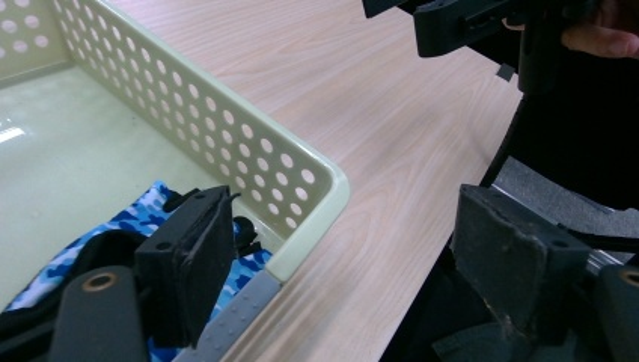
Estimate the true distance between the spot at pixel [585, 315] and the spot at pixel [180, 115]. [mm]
~232 mm
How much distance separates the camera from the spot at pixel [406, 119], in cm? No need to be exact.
~35 cm
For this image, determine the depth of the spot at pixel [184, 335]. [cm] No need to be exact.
~7 cm
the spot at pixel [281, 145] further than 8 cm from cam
Yep
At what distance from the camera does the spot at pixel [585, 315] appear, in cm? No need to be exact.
~6 cm
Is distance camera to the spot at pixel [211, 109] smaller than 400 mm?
Yep
